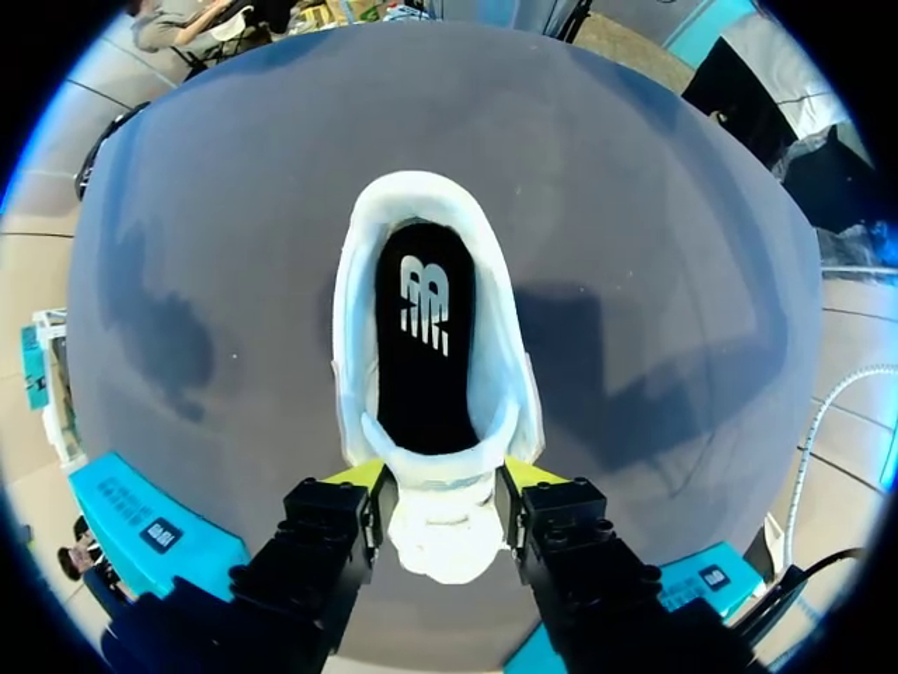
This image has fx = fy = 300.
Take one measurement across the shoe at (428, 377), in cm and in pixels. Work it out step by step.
Actual span ~ 9.2 cm
Opposite edges: (337, 391), (529, 362)
Apparent span = sqrt((529 - 337)**2 + (391 - 362)**2) = 194 px
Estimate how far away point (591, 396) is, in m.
0.224
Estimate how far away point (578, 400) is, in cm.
22.4
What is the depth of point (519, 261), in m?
0.213
